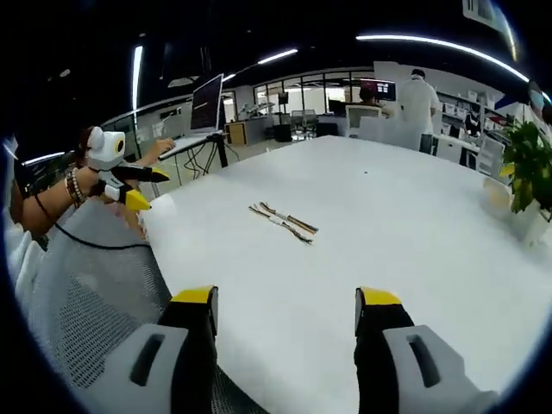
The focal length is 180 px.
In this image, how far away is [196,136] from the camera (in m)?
0.670

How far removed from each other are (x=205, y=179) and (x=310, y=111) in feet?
17.908

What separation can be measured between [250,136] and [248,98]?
196.1cm

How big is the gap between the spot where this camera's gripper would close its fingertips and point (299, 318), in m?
0.092

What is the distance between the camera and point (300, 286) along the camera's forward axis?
225 millimetres

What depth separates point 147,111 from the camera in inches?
156.52

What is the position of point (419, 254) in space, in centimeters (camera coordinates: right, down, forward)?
(22.6, 7.4, 23.3)

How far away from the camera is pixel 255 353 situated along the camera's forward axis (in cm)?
15.0

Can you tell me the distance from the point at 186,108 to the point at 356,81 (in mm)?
5358

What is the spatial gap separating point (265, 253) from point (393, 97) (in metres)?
3.702

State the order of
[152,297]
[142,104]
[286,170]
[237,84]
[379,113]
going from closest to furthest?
[152,297] < [286,170] < [379,113] < [142,104] < [237,84]

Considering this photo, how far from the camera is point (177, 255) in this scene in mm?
291

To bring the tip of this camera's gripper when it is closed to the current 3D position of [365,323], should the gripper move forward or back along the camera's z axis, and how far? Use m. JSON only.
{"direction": "back", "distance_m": 0.057}

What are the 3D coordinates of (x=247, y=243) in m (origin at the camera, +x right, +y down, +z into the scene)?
(-0.062, 0.058, 0.309)

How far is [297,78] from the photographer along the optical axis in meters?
4.878

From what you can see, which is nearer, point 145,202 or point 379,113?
point 145,202

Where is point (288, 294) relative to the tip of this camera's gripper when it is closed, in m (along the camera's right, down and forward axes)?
(-0.004, 0.053, 0.089)

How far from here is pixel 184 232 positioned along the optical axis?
0.352 m

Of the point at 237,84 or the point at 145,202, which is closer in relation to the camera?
the point at 145,202

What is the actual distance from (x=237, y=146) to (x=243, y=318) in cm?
516.8

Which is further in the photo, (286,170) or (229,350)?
(286,170)

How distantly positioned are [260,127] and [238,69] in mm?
2124

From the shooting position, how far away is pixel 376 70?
3.610 meters

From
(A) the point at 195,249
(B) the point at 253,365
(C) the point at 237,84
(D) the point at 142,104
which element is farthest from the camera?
(C) the point at 237,84

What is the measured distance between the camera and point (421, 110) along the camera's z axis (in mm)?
1609

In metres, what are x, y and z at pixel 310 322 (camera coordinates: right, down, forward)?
(0.031, 0.129, 0.180)

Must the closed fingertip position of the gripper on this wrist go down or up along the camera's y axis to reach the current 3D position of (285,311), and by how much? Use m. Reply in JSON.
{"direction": "down", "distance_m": 0.067}
